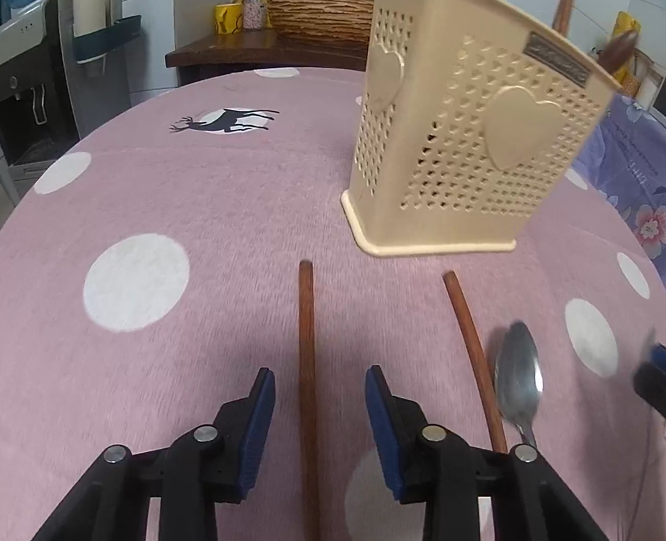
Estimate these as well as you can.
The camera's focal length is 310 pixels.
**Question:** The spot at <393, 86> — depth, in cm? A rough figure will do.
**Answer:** 12 cm.

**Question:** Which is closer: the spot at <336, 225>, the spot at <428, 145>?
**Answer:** The spot at <428, 145>.

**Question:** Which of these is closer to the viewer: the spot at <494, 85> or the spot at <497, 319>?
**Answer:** The spot at <494, 85>.

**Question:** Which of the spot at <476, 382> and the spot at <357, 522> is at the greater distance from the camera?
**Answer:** The spot at <476, 382>.

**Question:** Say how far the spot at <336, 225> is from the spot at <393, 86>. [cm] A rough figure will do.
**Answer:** 10 cm.

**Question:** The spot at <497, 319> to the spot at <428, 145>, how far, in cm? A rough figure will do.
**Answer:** 11 cm.

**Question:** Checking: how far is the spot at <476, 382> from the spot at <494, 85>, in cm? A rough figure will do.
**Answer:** 14 cm.

